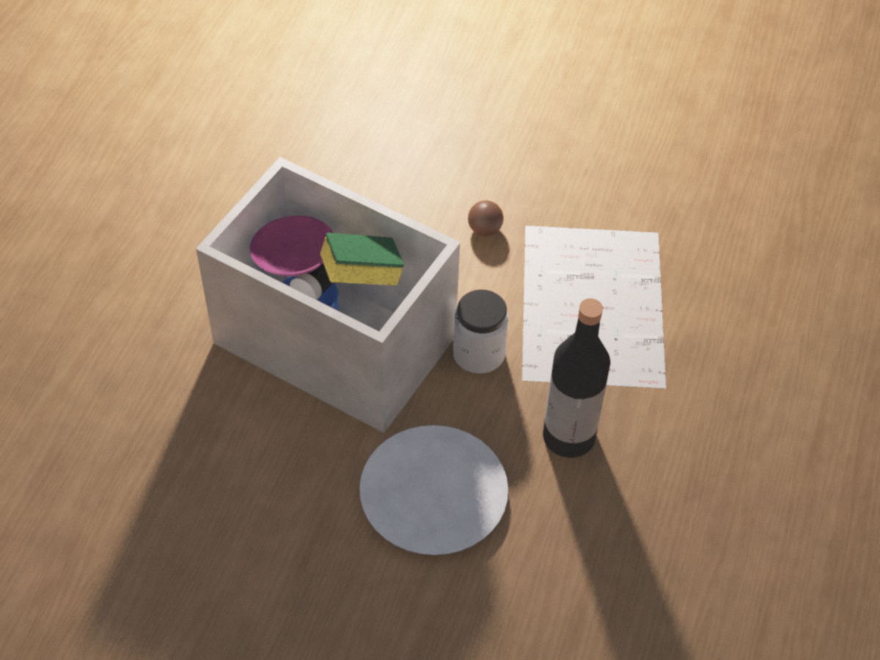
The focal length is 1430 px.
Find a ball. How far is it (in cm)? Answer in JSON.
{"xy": [485, 218], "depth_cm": 221.9}
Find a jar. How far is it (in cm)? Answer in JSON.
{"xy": [480, 331], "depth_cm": 202.1}
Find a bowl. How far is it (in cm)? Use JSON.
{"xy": [290, 245], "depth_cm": 205.6}
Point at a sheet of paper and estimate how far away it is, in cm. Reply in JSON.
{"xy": [603, 277], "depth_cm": 221.8}
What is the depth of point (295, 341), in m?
1.990
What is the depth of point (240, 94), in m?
2.437
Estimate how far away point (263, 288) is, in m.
1.931
